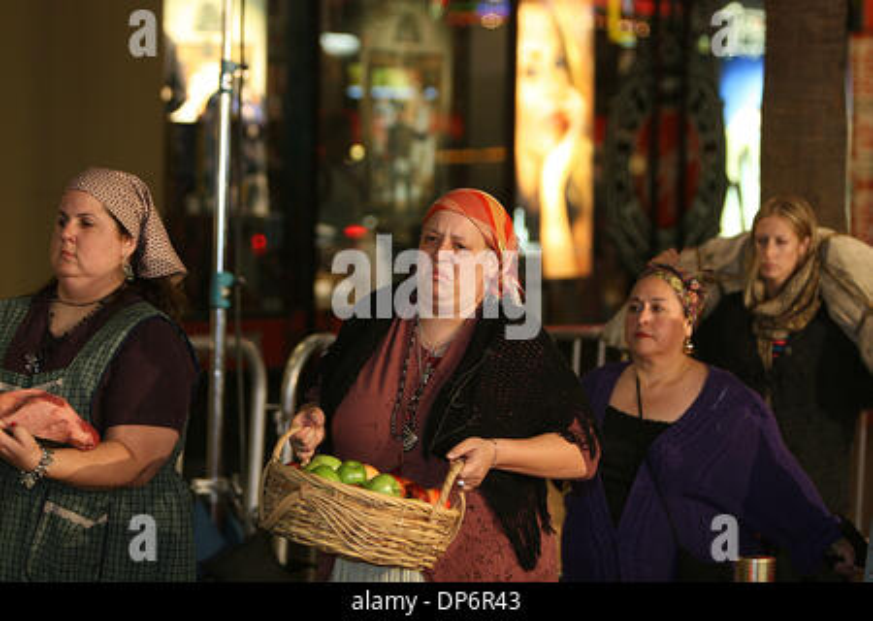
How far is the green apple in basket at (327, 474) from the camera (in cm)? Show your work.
Edge pixels: (311, 471), (339, 479)
Actual size ≈ 6.6 cm
Size in pixels = √((339 − 311)² + (479 − 471)²) = 29 px
Focal length ≈ 2720 px
Distance = focal length × actual size / size in pixels = 2720 × 6.6 / 29 = 619.0 cm
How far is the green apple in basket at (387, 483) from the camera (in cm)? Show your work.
Edge pixels: (366, 483), (403, 491)
Actual size ≈ 8.6 cm
Size in pixels = √((403 − 366)² + (491 − 483)²) = 38 px
Distance = focal length × actual size / size in pixels = 2720 × 8.6 / 38 = 615.6 cm
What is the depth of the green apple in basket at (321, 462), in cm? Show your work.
Edge pixels: (304, 466), (341, 466)
Actual size ≈ 8.3 cm
Size in pixels = 341 − 304 = 37 px
Distance = focal length × actual size / size in pixels = 2720 × 8.3 / 37 = 610.2 cm
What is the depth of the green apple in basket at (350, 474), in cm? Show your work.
Edge pixels: (336, 473), (367, 473)
Actual size ≈ 6.9 cm
Size in pixels = 367 − 336 = 31 px
Distance = focal length × actual size / size in pixels = 2720 × 6.9 / 31 = 605.4 cm
